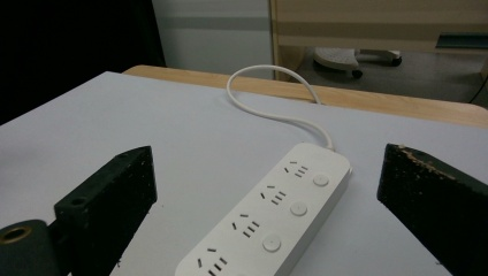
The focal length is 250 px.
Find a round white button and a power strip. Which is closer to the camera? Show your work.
Round white button: pixel (320, 179), depth ~ 25.0 cm
Power strip: pixel (254, 245), depth ~ 20.7 cm
Depths: 20.7 < 25.0
Closer to the camera: power strip
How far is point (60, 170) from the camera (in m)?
0.365
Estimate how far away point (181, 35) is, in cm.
148.1
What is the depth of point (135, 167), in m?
0.080
